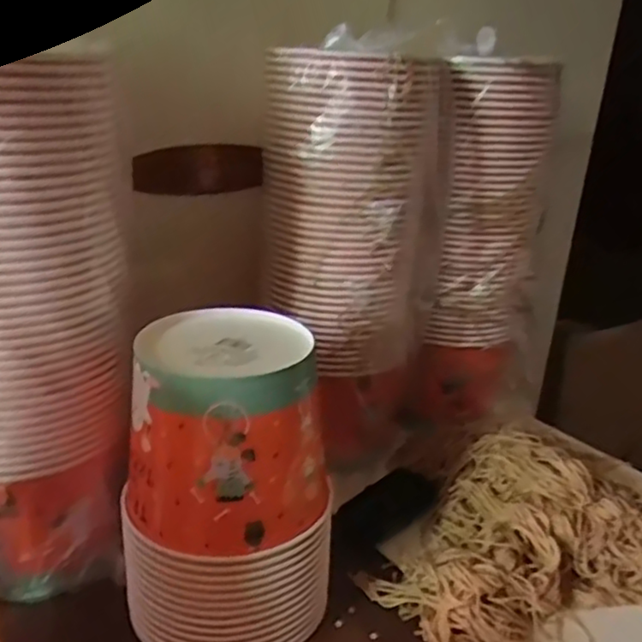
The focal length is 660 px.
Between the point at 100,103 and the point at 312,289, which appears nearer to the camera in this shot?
the point at 100,103

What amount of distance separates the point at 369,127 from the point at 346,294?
0.518 feet

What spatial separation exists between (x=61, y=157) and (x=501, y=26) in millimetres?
1022

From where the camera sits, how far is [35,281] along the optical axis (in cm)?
45.5

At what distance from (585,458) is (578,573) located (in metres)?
0.21

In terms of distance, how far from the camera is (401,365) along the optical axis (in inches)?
27.12

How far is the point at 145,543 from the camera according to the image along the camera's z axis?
480mm

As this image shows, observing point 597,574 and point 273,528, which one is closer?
point 273,528

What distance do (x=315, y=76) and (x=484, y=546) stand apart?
43.2 centimetres

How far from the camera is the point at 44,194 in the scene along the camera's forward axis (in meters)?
0.44

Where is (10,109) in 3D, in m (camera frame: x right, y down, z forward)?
(-0.194, -0.133, 0.416)

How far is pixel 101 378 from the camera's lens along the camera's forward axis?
0.52 metres

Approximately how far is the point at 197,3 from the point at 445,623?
0.92m

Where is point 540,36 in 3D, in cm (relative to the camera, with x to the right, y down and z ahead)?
(37.9, -49.1, 114.5)

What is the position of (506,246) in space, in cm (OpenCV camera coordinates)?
(20.0, -8.1, 71.8)

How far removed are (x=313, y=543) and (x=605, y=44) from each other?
2.762ft

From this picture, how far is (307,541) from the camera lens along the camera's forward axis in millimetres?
496

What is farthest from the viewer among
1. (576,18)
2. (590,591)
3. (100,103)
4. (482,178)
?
(576,18)

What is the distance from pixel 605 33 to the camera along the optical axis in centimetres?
97.5

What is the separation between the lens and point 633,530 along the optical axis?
2.048 ft

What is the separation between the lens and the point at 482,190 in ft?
2.30

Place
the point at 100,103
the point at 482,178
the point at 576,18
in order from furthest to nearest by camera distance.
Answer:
the point at 576,18
the point at 482,178
the point at 100,103

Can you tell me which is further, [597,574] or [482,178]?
[482,178]
